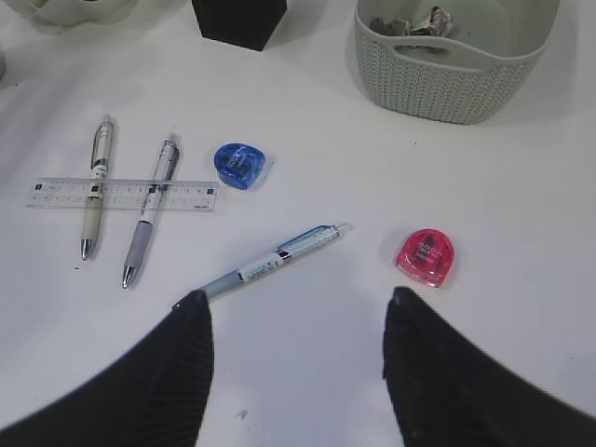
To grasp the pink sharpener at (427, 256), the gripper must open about 4 cm.
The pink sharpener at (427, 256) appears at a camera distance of 34 cm.
